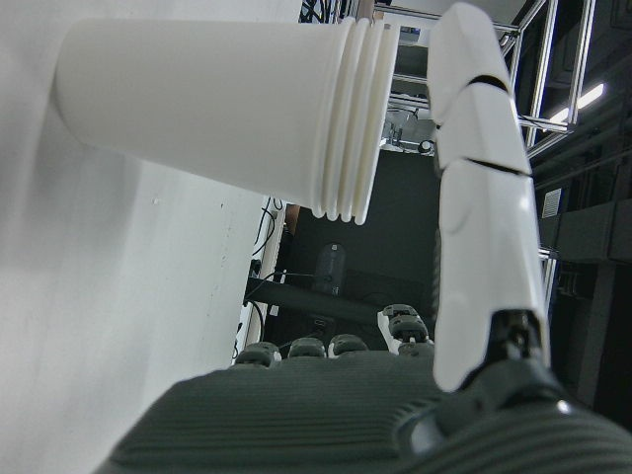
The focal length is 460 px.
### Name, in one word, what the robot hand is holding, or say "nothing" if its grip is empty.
Nothing

### So how much further back is pixel column 174, row 338 than pixel column 174, row 391, then? (Unit: cm)
23.5

### How much distance lies between pixel column 174, row 338 and the white cups at column 218, row 110, point to point? (Unit: cm)
23.7

### Next: pixel column 183, row 228 or the white cups at column 218, row 110, which is closer to the camera?
white cups at column 218, row 110

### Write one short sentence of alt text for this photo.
A robotic hand with white finger segments reaches near white stacked cups on a pale surface, with metal framing in the background.

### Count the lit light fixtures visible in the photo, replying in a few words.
One lit fixture

